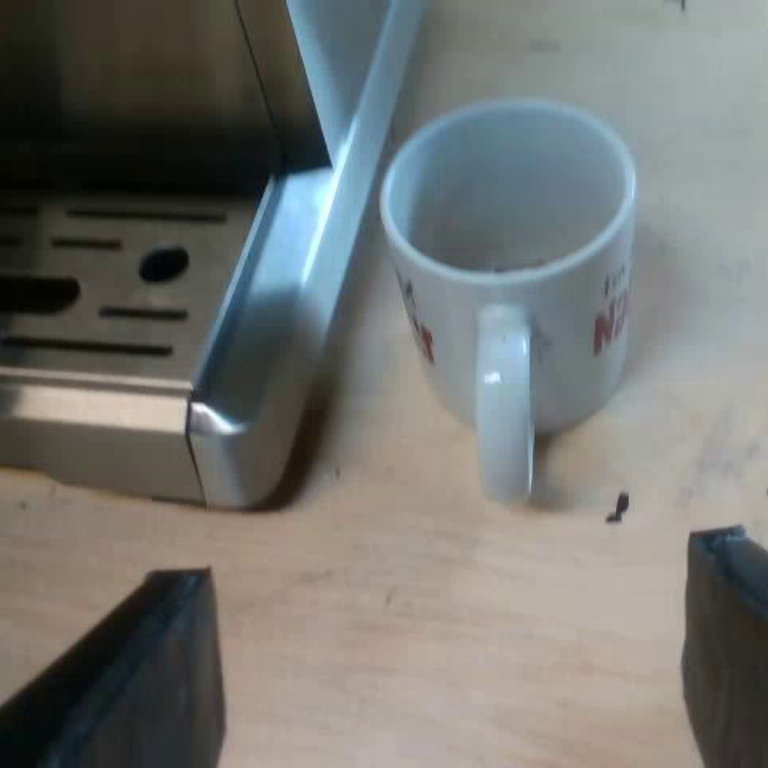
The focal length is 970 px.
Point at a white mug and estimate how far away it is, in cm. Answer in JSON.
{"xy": [509, 240], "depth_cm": 37.5}
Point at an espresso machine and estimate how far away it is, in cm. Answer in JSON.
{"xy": [101, 96], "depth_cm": 37.9}
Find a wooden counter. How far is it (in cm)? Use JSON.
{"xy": [389, 608], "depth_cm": 34.1}
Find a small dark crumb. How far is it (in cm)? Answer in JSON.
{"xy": [620, 508], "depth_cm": 35.1}
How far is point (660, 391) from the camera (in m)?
0.377
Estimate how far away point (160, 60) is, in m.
0.360
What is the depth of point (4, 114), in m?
0.394
